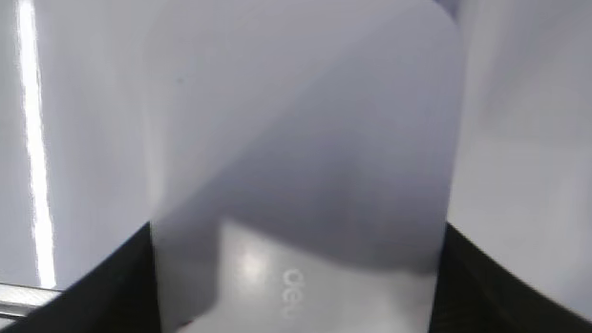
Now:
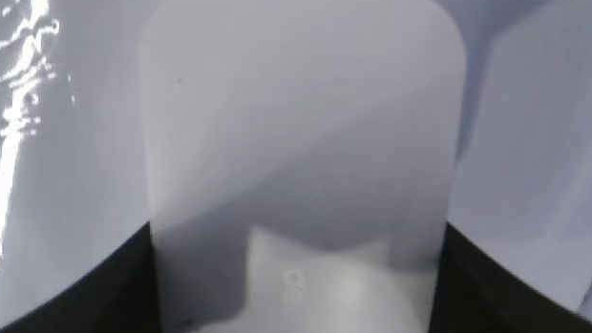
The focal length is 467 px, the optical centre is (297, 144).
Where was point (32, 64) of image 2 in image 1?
out of view
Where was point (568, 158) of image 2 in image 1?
out of view
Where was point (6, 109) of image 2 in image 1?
out of view
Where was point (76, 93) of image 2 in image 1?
out of view
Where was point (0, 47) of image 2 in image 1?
out of view
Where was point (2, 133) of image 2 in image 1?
out of view
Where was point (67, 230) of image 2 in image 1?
out of view
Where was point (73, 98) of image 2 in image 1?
out of view
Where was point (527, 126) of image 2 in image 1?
out of view
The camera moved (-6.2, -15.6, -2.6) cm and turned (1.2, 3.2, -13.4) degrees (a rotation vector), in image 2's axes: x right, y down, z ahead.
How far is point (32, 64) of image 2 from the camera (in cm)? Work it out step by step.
Same point in image 1: out of view, so can't triangulate
Depth ≈ 19.9 cm
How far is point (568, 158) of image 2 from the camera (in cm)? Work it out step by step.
Same point in image 1: out of view, so can't triangulate
Depth ≈ 18.8 cm
